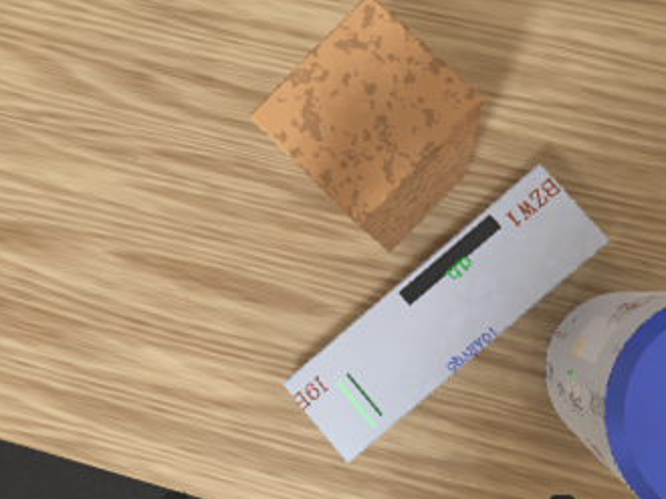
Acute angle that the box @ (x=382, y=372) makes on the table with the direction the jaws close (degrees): 40
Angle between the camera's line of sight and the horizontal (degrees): 82
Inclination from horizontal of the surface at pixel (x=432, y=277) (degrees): 0
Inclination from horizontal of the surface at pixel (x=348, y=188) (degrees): 0
